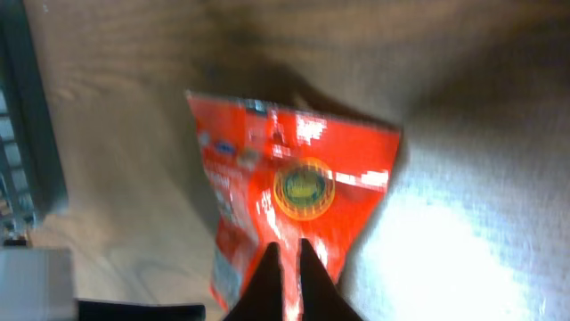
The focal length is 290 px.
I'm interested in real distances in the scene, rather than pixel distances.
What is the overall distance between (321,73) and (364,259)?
0.333ft

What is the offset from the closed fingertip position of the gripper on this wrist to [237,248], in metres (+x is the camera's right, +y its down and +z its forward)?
(-0.028, 0.020, 0.083)

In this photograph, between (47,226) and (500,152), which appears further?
(47,226)

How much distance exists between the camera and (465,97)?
0.113 metres

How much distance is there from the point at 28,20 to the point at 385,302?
53.9 centimetres

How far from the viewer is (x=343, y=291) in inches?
6.65

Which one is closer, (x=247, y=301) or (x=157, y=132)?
(x=247, y=301)

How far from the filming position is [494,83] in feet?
0.348

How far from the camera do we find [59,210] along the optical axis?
18.39 inches

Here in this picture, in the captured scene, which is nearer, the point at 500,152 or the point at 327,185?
the point at 500,152

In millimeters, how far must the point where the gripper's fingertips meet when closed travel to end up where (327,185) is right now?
57

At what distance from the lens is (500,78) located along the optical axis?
105mm

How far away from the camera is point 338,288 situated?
0.561 ft

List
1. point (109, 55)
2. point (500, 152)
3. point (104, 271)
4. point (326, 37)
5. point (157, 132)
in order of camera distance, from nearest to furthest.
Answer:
point (500, 152)
point (326, 37)
point (157, 132)
point (109, 55)
point (104, 271)

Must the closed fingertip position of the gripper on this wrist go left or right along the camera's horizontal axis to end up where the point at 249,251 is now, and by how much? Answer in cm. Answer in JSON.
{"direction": "left", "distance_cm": 1.9}

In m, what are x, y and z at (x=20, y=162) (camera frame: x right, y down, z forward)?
(-0.364, 0.005, 0.397)

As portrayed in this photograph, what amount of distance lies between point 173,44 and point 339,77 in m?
0.140

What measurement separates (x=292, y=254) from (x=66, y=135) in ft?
1.335

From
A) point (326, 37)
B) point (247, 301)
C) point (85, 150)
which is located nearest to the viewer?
point (247, 301)

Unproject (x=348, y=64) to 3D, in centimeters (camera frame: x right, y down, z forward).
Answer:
(3.2, -4.5, 13.8)

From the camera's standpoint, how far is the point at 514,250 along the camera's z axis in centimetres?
11.4

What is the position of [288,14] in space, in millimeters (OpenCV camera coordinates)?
(3, -76, 152)

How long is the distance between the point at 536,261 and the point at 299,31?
0.471 feet

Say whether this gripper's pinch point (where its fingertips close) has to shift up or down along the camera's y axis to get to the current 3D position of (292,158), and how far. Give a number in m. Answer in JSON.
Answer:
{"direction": "up", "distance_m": 0.035}

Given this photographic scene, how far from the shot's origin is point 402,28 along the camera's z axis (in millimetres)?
121

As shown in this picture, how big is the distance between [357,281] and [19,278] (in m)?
0.151

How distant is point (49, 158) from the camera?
1.412ft
